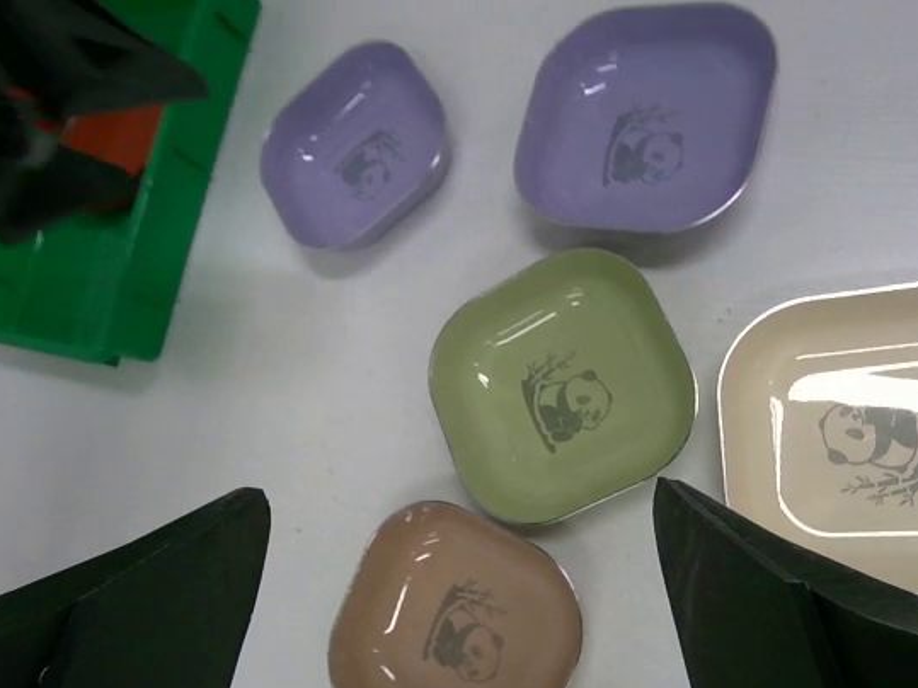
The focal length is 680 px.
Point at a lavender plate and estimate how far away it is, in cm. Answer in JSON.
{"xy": [648, 104], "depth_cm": 42.0}
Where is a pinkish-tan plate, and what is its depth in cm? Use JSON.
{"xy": [872, 406], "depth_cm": 33.6}
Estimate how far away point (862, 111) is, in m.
0.37
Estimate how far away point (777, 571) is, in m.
0.09
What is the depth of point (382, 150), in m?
0.50
